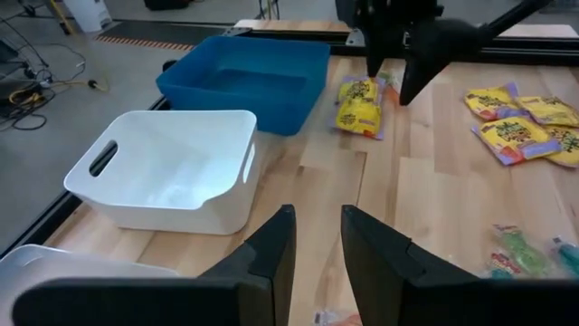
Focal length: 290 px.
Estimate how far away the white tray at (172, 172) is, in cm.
38.2
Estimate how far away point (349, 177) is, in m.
0.386
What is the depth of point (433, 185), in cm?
36.3
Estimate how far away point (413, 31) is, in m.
0.283
